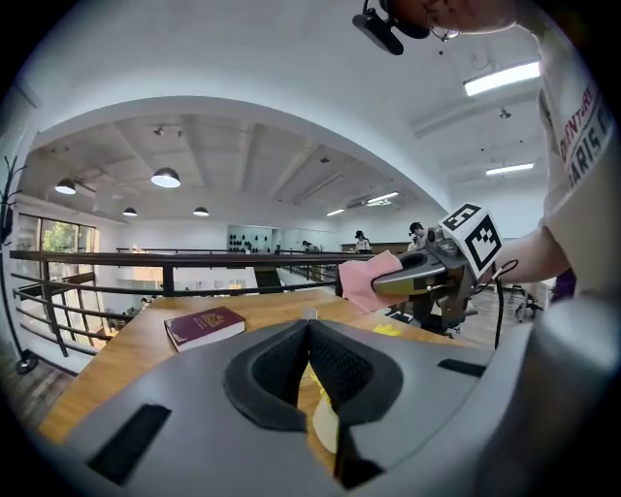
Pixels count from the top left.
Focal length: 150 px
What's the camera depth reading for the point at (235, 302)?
2.2 ft.
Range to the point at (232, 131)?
7.9 ft.
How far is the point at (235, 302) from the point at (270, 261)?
1.1 ft.
